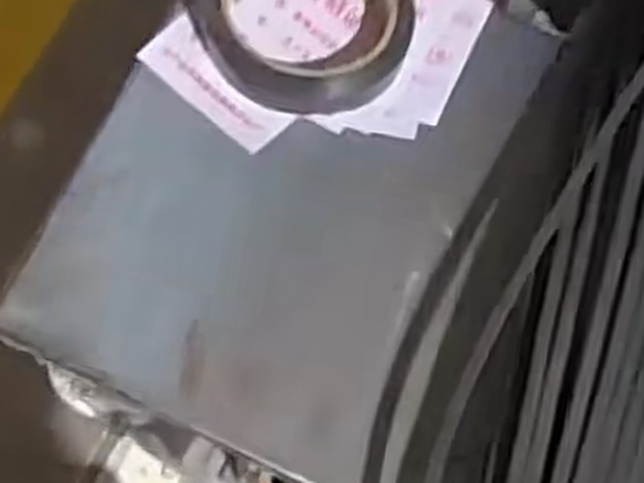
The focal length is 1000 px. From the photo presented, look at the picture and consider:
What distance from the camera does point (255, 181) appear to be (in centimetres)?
44.9

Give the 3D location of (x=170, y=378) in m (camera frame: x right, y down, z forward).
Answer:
(-0.065, 0.059, 0.424)

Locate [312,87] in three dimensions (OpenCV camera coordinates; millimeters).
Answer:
(-5, -72, 463)

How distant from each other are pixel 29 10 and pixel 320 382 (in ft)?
3.800

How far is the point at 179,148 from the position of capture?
44.8 cm

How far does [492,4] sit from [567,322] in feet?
0.577

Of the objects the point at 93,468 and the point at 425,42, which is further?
the point at 93,468

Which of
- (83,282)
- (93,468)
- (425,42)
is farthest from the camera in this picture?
(93,468)

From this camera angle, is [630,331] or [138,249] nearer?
[630,331]

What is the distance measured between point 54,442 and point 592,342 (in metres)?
1.041

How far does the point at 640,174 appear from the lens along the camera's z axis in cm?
41.6

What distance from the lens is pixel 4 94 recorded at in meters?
1.429

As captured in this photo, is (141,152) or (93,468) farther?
(93,468)

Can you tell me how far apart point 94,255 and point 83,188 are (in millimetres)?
33

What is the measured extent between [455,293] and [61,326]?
6.82 inches

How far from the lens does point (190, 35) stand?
472 millimetres

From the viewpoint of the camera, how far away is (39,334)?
421 mm

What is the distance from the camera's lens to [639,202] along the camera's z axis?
16.16 inches

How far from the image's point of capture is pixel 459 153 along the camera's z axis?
466 millimetres

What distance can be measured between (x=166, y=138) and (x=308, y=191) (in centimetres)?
6.9

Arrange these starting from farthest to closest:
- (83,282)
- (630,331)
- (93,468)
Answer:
(93,468) → (83,282) → (630,331)

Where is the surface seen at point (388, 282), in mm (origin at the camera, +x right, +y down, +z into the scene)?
(29, 18, 444)

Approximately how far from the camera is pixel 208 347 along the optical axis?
42.9 centimetres
